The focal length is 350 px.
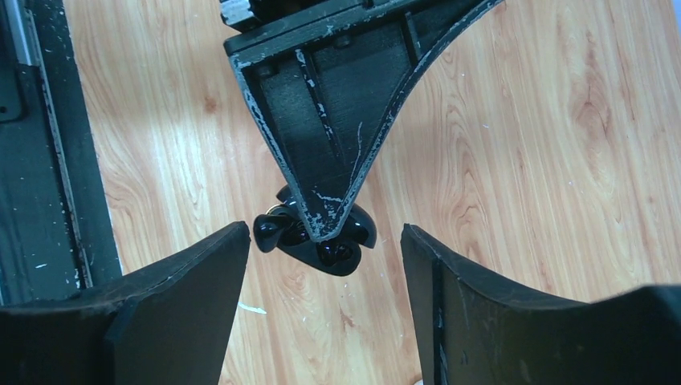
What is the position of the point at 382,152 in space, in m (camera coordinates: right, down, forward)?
(0.050, -0.041, 0.376)

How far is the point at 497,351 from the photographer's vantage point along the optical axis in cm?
6.2

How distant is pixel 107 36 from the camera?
338mm

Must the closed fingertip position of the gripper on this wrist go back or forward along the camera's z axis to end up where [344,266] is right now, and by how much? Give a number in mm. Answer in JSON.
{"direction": "forward", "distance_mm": 22}

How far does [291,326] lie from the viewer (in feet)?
1.16

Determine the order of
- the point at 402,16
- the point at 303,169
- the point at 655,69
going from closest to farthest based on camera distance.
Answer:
1. the point at 402,16
2. the point at 303,169
3. the point at 655,69

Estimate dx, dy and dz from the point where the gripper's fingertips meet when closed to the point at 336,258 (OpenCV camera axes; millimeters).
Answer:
(5, 15, 19)

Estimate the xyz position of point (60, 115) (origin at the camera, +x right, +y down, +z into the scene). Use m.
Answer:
(-0.269, -0.073, 0.332)

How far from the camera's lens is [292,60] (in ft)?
0.41

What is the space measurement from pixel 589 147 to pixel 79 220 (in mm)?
569

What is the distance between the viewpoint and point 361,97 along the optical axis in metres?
0.13

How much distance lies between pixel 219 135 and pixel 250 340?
8.27 inches

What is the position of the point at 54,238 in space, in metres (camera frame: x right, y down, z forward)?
(-0.268, 0.045, 0.323)

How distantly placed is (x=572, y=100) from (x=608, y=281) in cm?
22.2

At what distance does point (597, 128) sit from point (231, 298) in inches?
18.78

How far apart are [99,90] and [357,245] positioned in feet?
1.05

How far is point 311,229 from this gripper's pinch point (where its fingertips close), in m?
0.005

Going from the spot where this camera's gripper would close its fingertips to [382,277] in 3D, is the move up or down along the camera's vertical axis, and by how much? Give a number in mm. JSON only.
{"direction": "down", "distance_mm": 76}

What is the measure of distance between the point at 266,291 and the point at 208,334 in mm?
260

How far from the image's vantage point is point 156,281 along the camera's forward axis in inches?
3.32

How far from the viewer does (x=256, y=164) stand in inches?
13.97

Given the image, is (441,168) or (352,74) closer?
(352,74)

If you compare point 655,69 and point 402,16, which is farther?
point 655,69

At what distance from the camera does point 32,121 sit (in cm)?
32.5

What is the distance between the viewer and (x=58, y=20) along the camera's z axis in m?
0.34

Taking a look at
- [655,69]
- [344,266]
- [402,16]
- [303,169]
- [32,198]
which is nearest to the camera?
[402,16]
